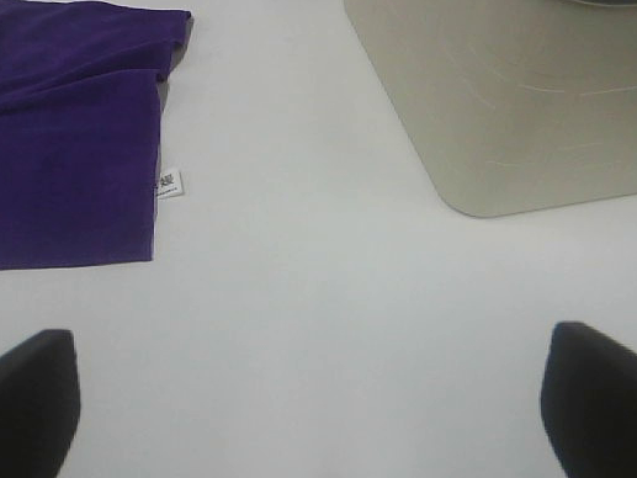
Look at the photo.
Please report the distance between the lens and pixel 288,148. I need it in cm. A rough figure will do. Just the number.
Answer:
48
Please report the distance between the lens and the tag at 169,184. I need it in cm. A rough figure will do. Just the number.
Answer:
45
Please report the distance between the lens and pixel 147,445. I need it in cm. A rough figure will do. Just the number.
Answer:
34
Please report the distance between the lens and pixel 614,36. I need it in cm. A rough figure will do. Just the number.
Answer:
32
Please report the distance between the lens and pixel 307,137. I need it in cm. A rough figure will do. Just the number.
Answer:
49
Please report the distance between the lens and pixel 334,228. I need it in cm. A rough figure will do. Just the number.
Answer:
43
